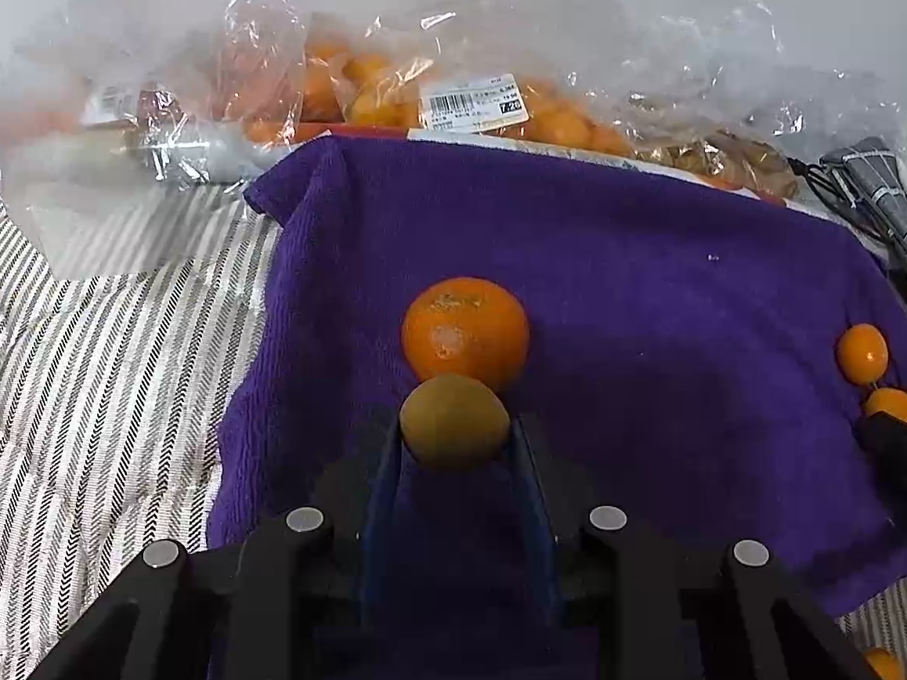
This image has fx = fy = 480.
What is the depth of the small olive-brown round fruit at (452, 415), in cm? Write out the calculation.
Actual size ≈ 2.3 cm
Edges: (442, 375), (465, 464)
Size in the image = sqrt((465 - 442)^2 + (464 - 375)^2) = 92 px
Distance = focal length * actual size / size in the image = 480 * 2.3 / 92 = 12.0 cm
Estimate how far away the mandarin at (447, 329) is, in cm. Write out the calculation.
Actual size ≈ 4.1 cm
Edges: (402, 323), (529, 340)
Size in the image = sqrt((529 - 402)^2 + (340 - 323)^2) = 128 px
Distance = focal length * actual size / size in the image = 480 * 4.1 / 128 = 15.4 cm
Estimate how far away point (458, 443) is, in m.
0.111
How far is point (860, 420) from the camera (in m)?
0.174
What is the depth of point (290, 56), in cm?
21.5
